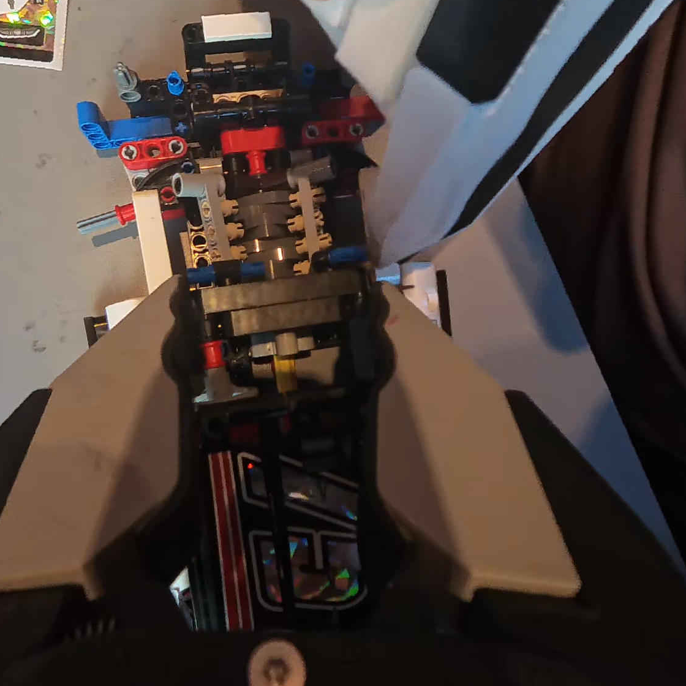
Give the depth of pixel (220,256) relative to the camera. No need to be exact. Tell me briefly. In camera coordinates, pixel (220,256) has a depth of 0.16 m.
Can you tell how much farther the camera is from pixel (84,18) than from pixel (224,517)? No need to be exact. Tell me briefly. The camera's distance to pixel (84,18) is greater than its distance to pixel (224,517) by 0.05 m.
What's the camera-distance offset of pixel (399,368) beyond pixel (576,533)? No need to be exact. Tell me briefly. Pixel (399,368) sits deeper in the scene than pixel (576,533), by 0.03 m.
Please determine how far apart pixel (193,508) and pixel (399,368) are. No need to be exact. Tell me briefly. Measured point to point, pixel (193,508) and pixel (399,368) are 0.05 m apart.
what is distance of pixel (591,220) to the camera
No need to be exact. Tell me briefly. The depth of pixel (591,220) is 0.26 m.
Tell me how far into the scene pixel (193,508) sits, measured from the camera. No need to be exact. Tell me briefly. Relative to the camera, pixel (193,508) sits at a depth of 0.08 m.
